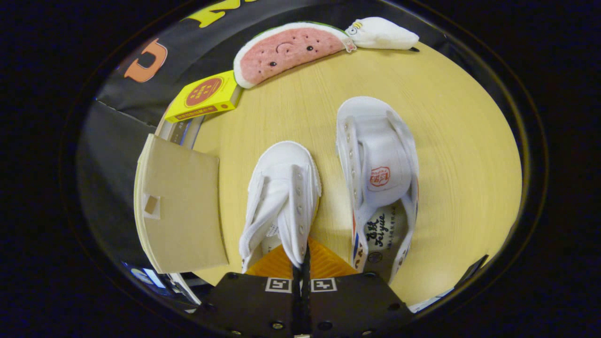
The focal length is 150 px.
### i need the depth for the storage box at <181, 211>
The depth is 17.3cm.

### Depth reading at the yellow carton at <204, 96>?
Somewhere near 29.9cm.

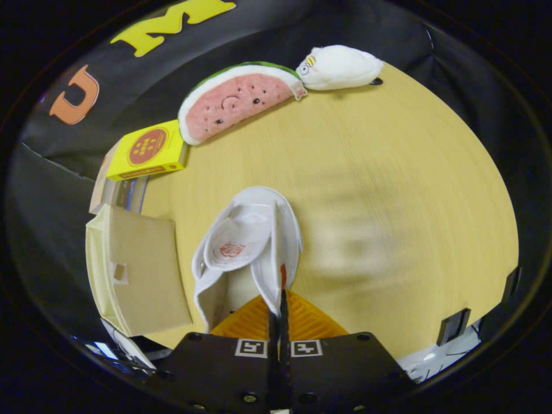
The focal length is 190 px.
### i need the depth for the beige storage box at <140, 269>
The depth is 23.4cm.

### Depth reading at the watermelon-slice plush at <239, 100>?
Somewhere near 31.4cm.

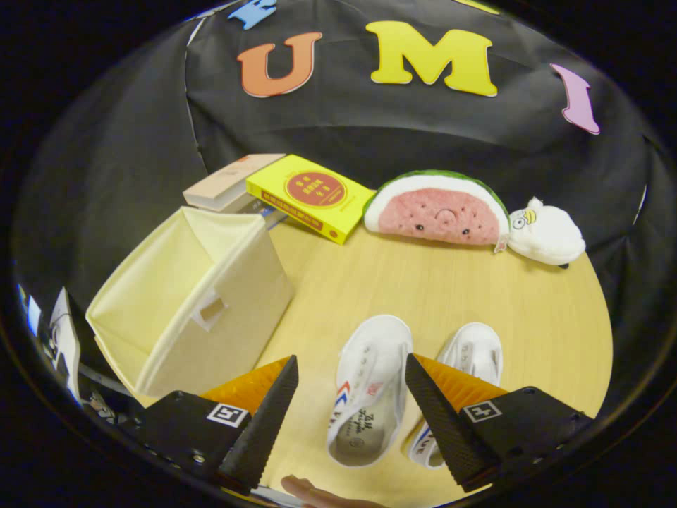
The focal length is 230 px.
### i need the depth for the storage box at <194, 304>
The depth is 17.4cm.

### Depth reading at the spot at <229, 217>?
Somewhere near 25.6cm.

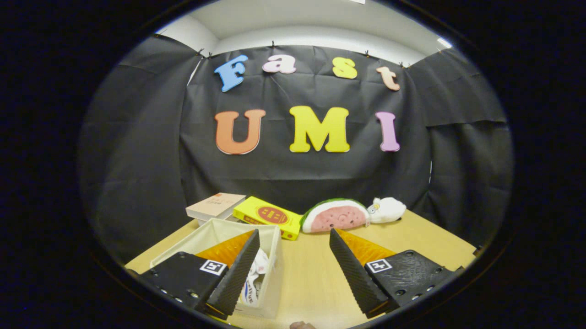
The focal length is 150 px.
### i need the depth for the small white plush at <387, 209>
The depth is 53.5cm.

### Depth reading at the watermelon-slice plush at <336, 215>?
Somewhere near 52.2cm.

